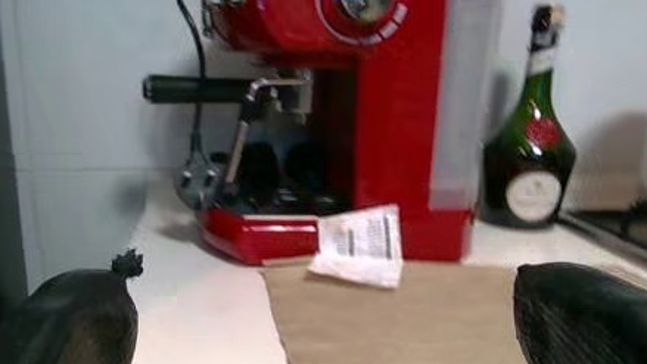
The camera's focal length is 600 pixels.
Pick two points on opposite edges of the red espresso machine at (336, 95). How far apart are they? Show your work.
True size ≈ 27.2 cm
Opposite edges: (192, 76), (484, 115)
Apparent size = √((484 − 192)² + (115 − 76)²) = 295 px
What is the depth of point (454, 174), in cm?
52.5
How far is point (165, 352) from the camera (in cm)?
36.3
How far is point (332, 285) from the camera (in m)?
0.480
